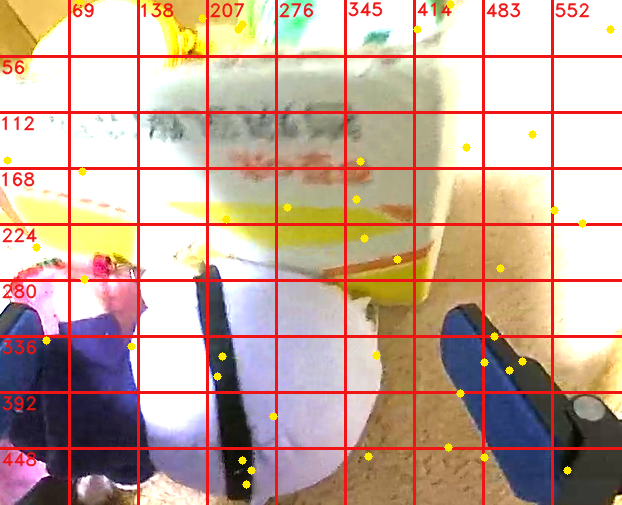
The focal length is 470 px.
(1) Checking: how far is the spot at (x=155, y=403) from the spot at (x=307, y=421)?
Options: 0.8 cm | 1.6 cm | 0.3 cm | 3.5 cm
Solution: 3.5 cm
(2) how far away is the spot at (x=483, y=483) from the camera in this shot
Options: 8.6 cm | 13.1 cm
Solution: 13.1 cm
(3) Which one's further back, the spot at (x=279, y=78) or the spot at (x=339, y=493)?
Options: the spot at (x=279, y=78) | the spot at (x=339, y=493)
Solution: the spot at (x=339, y=493)
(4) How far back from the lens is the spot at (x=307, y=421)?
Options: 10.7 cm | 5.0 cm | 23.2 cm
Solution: 10.7 cm
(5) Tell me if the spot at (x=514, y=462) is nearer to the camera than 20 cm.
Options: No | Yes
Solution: Yes
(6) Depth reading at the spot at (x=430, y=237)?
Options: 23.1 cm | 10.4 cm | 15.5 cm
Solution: 10.4 cm
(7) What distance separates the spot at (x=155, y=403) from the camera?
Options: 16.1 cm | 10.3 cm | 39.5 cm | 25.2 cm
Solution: 10.3 cm
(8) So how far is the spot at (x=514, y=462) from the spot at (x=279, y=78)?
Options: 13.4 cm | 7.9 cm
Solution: 7.9 cm
